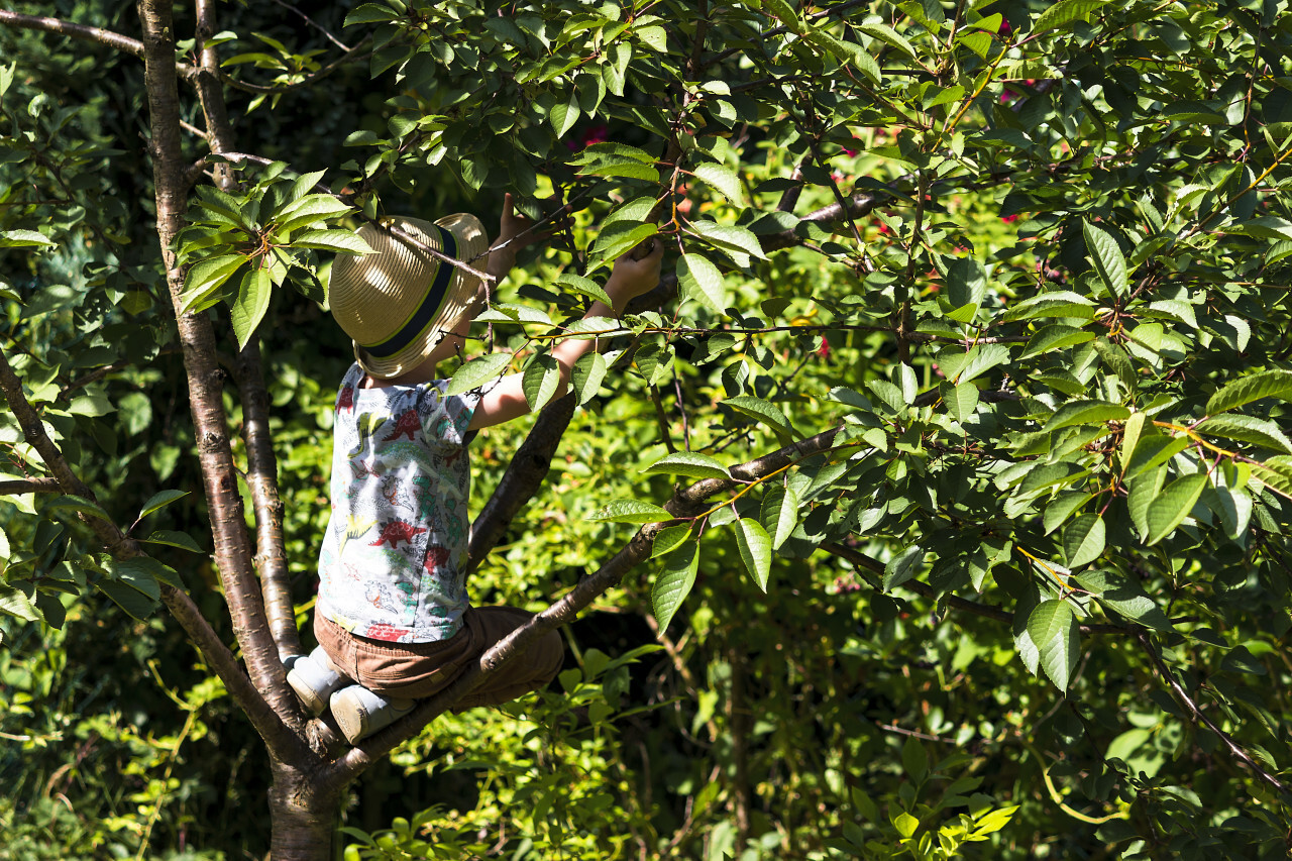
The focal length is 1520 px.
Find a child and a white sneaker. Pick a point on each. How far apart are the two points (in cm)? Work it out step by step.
Child: pixel (416, 478), depth: about 215.0 cm
White sneaker: pixel (365, 712), depth: about 216.8 cm
Gap across the image: about 34.0 cm
Depth gap = 216.8 - 215.0 = 1.8 cm
Total distance = sqrt(gap across the image^2 + depth gap^2) = sqrt(34.0^2 + 1.8^2) = 34.0 cm
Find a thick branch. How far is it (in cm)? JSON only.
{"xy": [562, 611], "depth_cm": 206.2}
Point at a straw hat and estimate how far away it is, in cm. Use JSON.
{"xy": [405, 291], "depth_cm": 214.0}
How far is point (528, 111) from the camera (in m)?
2.033
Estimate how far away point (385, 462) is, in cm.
215.4
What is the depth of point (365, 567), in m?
2.182
